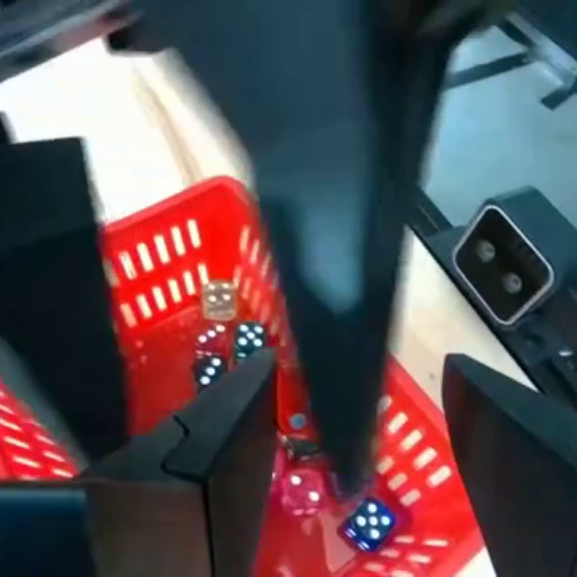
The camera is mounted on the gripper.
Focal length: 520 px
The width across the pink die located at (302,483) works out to 1.6 centimetres.
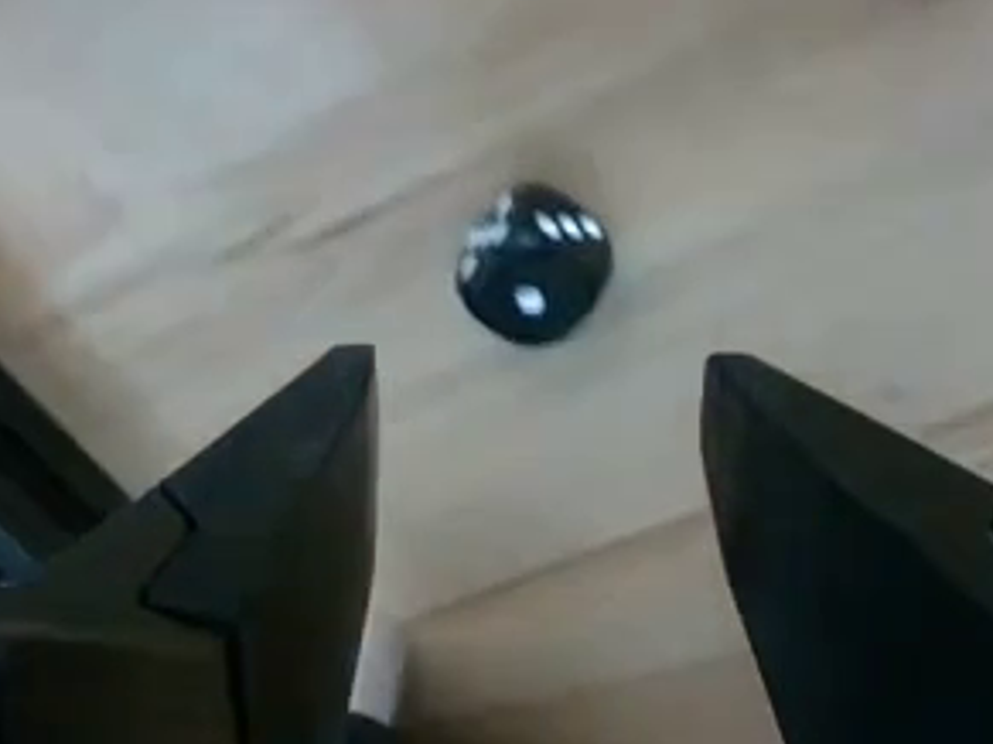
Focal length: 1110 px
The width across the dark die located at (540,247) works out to 1.8 centimetres.
